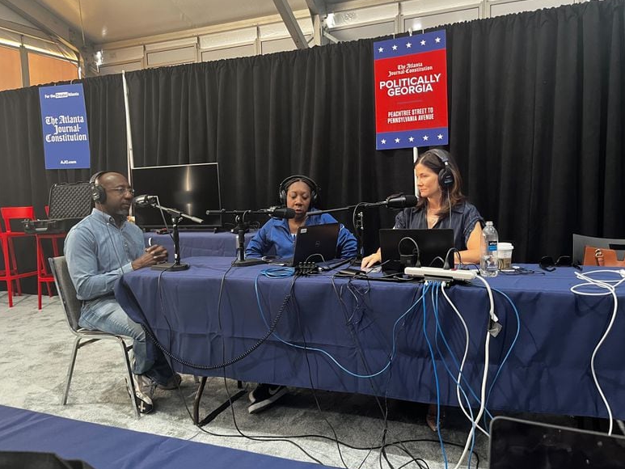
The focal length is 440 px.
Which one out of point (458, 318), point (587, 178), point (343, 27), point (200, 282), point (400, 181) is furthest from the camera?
point (343, 27)

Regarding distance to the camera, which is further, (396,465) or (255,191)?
(255,191)

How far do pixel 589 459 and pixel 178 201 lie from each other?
4152mm

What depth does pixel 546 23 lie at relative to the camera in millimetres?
3248

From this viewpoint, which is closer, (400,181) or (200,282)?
(200,282)

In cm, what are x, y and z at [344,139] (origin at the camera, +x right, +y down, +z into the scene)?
(29, -84, 391)

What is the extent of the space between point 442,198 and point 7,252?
4.59 meters

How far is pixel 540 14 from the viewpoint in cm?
327

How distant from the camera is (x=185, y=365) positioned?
2.01 meters

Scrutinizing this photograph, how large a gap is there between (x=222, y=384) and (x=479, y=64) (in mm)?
2981

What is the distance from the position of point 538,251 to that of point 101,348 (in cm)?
338

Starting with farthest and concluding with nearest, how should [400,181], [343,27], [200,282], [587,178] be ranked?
[343,27]
[400,181]
[587,178]
[200,282]

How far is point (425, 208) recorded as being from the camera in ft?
8.19

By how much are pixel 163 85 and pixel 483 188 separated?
3.37 metres

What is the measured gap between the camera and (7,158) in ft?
18.0

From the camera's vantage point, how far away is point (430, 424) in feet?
6.49

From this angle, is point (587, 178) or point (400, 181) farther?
point (400, 181)

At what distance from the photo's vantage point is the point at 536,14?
3.28m

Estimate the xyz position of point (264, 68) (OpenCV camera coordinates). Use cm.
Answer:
(-46, -159, 424)

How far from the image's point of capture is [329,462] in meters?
1.75

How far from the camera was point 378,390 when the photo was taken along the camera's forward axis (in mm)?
1702

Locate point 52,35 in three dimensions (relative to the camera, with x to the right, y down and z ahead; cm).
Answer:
(-344, -262, 584)

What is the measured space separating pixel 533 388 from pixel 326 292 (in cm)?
79
